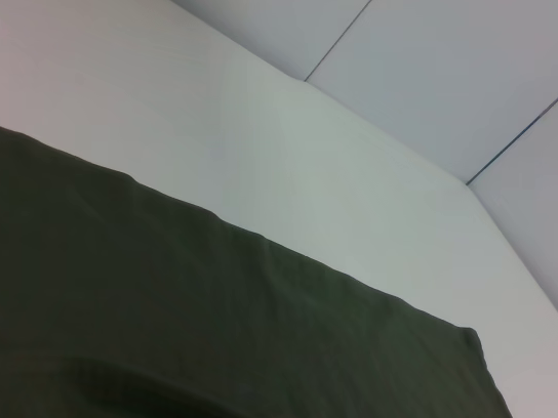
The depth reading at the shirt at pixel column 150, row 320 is thirty-four centimetres.
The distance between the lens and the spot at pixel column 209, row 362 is thirty-five centimetres.
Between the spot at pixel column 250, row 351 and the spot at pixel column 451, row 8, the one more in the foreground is the spot at pixel column 250, row 351.
